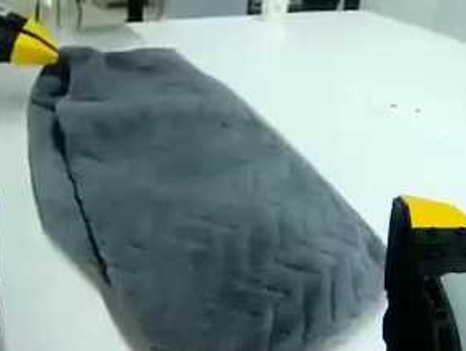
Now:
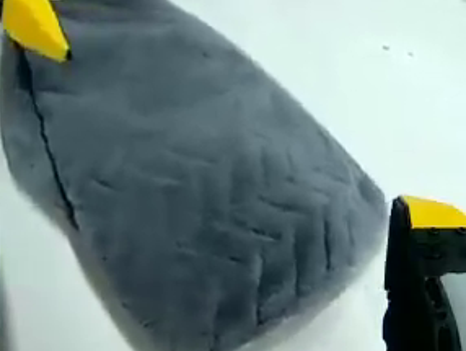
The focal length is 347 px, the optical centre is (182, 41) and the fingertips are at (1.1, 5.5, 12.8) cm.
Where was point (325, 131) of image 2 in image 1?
[338, 197]
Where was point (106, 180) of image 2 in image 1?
[138, 242]
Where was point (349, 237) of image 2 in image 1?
[354, 295]
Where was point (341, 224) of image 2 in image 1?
[347, 283]
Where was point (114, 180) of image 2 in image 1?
[146, 243]
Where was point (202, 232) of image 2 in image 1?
[223, 290]
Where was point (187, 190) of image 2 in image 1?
[212, 254]
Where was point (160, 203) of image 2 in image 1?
[187, 264]
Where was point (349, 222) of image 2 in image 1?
[355, 282]
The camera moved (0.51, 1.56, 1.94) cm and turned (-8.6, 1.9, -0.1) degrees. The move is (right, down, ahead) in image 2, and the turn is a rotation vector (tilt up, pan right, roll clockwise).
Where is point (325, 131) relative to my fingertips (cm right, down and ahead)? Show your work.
Same point in image 1: (338, 197)
Lens distortion: too large to triangulate
Depth ≈ 21.6 cm
Right of the camera ≈ 9.7 cm
Down from the camera ≈ 6.1 cm
From the fingertips = (right, down, depth) - fingertips = (9.7, 6.1, 21.6) - (1.1, 5.5, 12.8) = (8.6, 0.6, 8.8) cm
Between the fingers? no
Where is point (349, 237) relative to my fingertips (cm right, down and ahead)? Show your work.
Same point in image 1: (354, 295)
Lens distortion: too large to triangulate
Depth ≈ 14.2 cm
Right of the camera ≈ 8.6 cm
Down from the camera ≈ 10.1 cm
From the fingertips = (right, down, depth) - fingertips = (8.6, 10.1, 14.2) - (1.1, 5.5, 12.8) = (7.5, 4.6, 1.4) cm
Between the fingers? no
